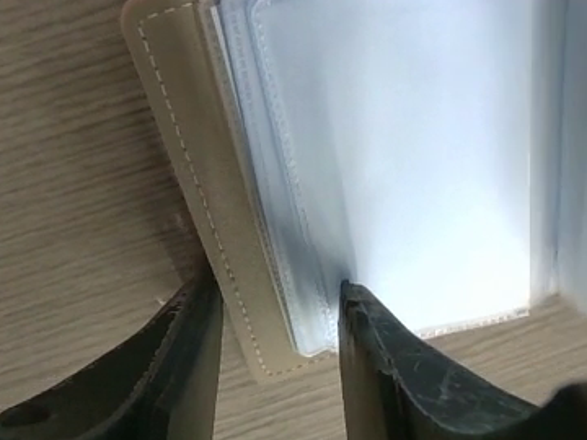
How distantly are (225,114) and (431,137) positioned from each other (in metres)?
0.042

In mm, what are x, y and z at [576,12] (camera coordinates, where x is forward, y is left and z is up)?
(122, -54, 40)

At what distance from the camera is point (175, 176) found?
0.133 m

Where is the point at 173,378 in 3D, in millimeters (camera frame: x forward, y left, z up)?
(87, 16, -22)

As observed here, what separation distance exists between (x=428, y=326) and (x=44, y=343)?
0.094 meters

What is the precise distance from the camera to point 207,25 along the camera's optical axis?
4.59 inches

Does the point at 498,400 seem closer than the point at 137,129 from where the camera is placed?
Yes

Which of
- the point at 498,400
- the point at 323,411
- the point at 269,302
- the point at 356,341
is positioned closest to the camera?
the point at 498,400

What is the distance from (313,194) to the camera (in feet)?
0.451

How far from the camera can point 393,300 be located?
157 mm

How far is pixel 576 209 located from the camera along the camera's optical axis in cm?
14.4

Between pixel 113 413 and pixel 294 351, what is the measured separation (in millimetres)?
97

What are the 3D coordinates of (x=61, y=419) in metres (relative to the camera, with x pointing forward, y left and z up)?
(0.069, 0.025, -0.022)

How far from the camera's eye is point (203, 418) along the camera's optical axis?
0.369 ft

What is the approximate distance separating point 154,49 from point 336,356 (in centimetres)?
9.4

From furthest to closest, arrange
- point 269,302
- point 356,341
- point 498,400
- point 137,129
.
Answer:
point 269,302 → point 137,129 → point 356,341 → point 498,400

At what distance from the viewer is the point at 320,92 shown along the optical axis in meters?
0.125

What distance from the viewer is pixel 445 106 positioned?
129mm

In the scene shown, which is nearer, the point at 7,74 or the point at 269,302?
the point at 7,74

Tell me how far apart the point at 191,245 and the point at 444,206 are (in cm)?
5.7

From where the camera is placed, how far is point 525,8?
4.77 inches

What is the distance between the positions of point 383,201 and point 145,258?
5.4 cm

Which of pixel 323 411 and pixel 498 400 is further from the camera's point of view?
pixel 323 411
